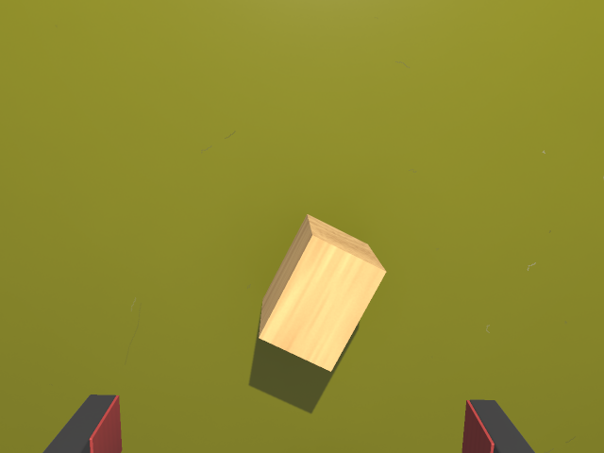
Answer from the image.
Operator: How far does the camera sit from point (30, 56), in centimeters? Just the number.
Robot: 23.3
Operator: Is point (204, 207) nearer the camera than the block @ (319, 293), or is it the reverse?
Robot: block @ (319, 293)
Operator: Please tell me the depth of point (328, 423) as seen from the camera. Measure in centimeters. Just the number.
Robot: 26.8
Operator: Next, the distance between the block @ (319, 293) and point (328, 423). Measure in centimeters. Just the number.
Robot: 9.2
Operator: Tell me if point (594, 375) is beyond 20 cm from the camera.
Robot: yes
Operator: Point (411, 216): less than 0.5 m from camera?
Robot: yes
